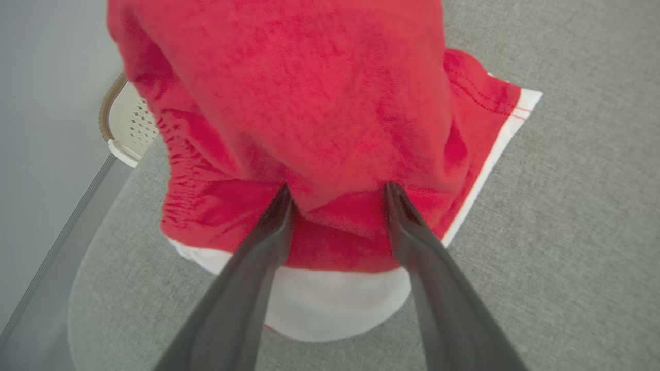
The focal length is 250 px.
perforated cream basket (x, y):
x=128, y=123
